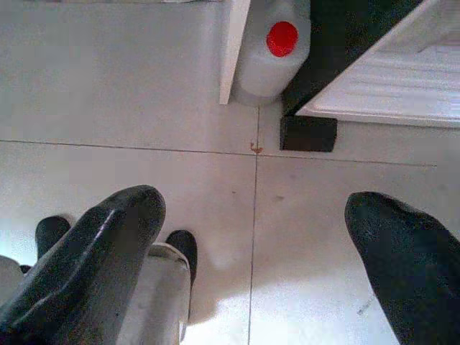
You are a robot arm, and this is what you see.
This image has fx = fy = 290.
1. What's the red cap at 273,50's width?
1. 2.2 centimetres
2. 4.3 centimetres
2
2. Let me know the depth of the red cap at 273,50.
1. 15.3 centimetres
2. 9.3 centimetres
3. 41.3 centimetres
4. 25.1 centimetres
3
